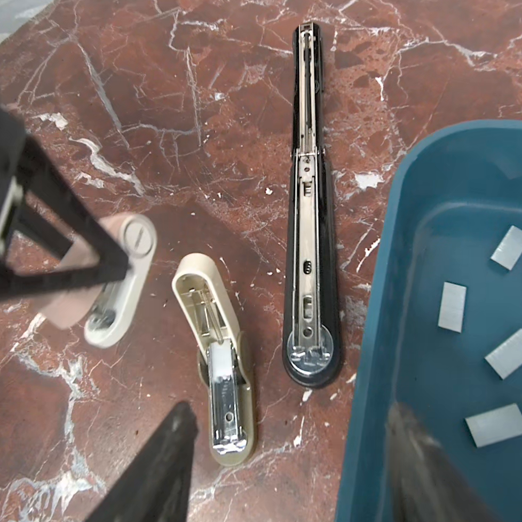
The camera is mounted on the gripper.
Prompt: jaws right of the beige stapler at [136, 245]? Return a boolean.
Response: true

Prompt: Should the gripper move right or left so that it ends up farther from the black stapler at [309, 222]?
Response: left

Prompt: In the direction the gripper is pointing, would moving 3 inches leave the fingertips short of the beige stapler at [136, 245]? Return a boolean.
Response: true

